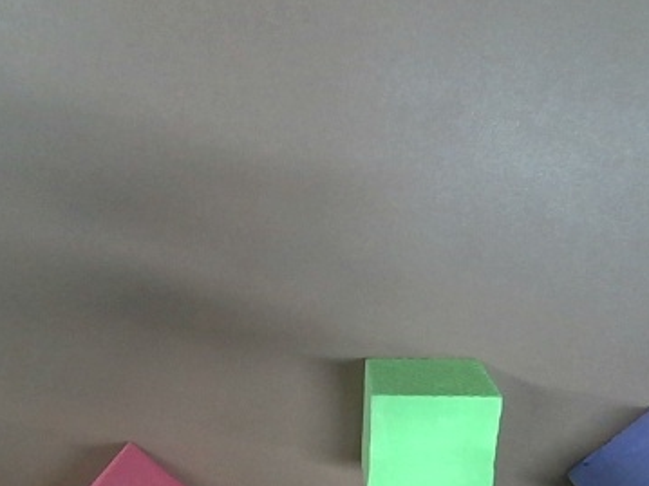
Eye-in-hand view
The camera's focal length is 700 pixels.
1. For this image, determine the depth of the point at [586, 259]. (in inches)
That's 14.2 in.
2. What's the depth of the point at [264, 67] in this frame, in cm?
It's 35.4 cm away.
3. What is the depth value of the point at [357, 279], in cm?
Roughly 36.7 cm.
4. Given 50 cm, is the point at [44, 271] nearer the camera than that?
yes
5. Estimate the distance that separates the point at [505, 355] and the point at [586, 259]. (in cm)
~6.6 cm
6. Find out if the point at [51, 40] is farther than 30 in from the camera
no
